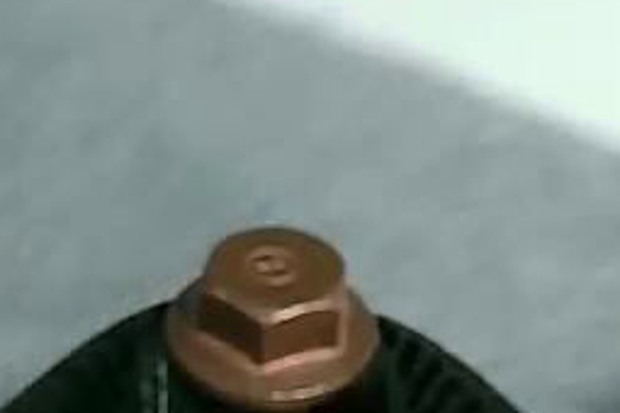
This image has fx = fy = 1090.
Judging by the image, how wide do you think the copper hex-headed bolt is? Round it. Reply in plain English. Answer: The span of the copper hex-headed bolt from edge to edge is 2 centimetres.
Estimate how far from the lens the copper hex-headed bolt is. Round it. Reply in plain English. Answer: The copper hex-headed bolt is at a depth of 11 centimetres.
